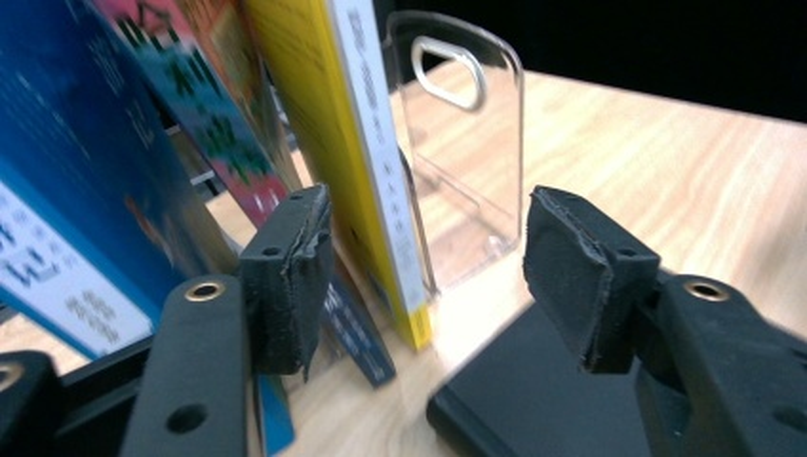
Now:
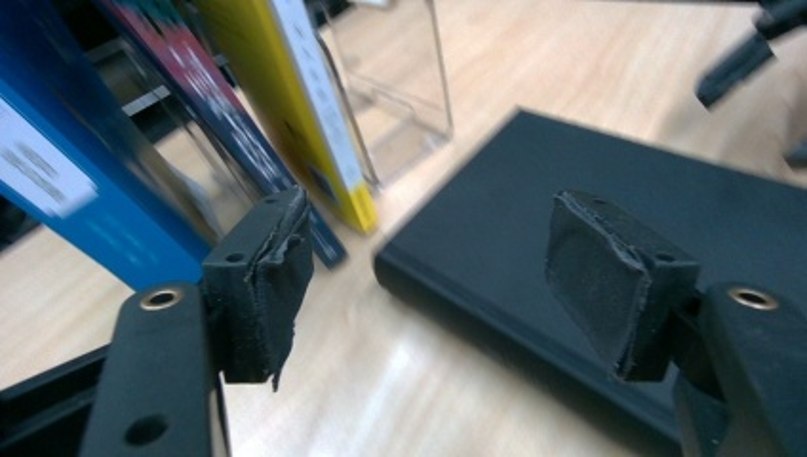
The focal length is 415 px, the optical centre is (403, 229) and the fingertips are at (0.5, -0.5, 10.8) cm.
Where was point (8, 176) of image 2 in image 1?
[70, 323]
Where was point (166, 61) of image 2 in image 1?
[248, 208]
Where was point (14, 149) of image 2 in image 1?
[80, 298]
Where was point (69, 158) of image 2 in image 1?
[126, 299]
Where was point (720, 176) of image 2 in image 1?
out of view
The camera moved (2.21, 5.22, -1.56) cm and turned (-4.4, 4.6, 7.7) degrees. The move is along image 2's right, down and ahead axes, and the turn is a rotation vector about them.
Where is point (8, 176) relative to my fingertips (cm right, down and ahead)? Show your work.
In image 1: (70, 323)
Lens distortion: small
Without the rotation = (70, 323) rotated by (4.4, -4.6, -7.7) degrees = (33, 343)
Disparity in y = 343 − 176 = 167 px
Pixels from centre = 343 − 229 = 114 px
Depth = (focal length × move down − pixels from centre × move ahead) / disparity = (415 × 5.22 − 114 × (-1.56)) / 167 = (2166.3 − (-177.84)) / 167 = 2344.14 / 167 = 14.0 cm
Right of the camera ≈ -13.5 cm
Down from the camera ≈ -1.8 cm
Offset = (right, down, depth) − fingertips = (-13.5, -1.8, 14.0) − (0.5, -0.5, 10.8) = (-14.0, -1.3, 3.2) cm
Between the fingers? no
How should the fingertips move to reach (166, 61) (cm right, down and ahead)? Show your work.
In image 1: (248, 208)
Lens distortion: small
Without the rotation = (248, 208) rotated by (4.4, -4.6, -7.7) degrees = (204, 199)
Disparity in y = 199 − 61 = 138 px
Pixels from centre = 199 − 229 = -30 px
Depth = (focal length × move down − pixels from centre × move ahead) / disparity = (415 × 5.22 − (-30) × (-1.56)) / 138 = (2166.3 − 46.8) / 138 = 2119.5 / 138 = 15.4 cm
Right of the camera = (x − centre x) × depth / focal length = (166 − 403) × 15.4 / 415 = -8.8 cm
Down from the camera = (y − centre y) × depth / focal length = (61 − 229) × 15.4 / 415 = -6.2 cm
Offset = (right, down, depth) − fingertips = (-8.8, -6.2, 15.4) − (0.5, -0.5, 10.8) = (-9.3, -5.7, 4.6) cm
Between the fingers? no
